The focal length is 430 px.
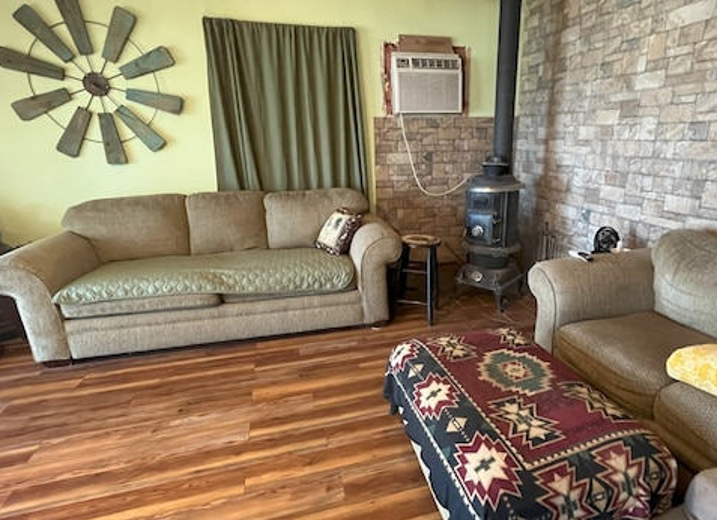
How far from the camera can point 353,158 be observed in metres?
3.55

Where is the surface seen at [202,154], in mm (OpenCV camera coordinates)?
(-1159, -792, 3453)

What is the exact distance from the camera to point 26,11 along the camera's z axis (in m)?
3.09

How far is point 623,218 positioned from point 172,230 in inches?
121

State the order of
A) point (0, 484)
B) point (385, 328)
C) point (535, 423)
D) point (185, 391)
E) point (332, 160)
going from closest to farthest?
1. point (535, 423)
2. point (0, 484)
3. point (185, 391)
4. point (385, 328)
5. point (332, 160)

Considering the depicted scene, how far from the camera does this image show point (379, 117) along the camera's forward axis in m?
3.58

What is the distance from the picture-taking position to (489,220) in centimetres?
300

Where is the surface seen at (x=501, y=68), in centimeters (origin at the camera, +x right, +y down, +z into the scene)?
(104, -138, 307)

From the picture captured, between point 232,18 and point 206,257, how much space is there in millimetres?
1722

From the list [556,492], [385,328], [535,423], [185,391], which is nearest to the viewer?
[556,492]

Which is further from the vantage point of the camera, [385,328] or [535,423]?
[385,328]

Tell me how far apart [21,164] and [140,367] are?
68.8 inches

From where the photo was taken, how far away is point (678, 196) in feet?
7.23

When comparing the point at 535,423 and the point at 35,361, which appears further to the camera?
the point at 35,361

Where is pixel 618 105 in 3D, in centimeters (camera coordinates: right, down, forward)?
(166, -98, 261)

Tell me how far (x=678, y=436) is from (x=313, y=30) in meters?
3.36

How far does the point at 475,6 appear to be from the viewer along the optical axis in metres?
3.51

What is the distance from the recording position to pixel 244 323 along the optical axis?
277cm

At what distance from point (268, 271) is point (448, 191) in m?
1.83

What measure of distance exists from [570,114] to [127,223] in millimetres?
3247

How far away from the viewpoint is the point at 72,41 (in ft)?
10.4

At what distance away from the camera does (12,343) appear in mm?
3039

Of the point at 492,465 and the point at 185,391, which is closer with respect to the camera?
the point at 492,465
